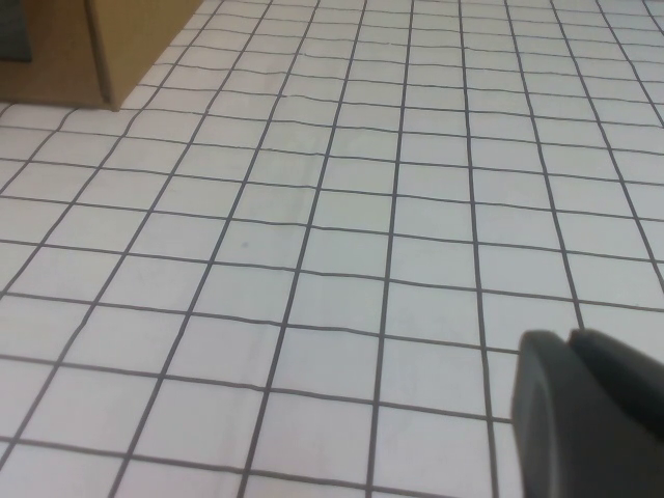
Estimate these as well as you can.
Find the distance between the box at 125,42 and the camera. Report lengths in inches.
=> It's about 17.2 inches away.
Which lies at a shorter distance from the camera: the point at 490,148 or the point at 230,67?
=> The point at 490,148 is closer to the camera.
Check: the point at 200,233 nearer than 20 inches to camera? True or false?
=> true
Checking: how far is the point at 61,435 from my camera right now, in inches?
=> The camera is 9.6 inches from the point at 61,435.
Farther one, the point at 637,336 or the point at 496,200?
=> The point at 496,200 is more distant.
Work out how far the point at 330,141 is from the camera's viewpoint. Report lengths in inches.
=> Estimated at 16.1 inches.
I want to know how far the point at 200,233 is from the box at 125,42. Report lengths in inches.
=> Roughly 7.2 inches.
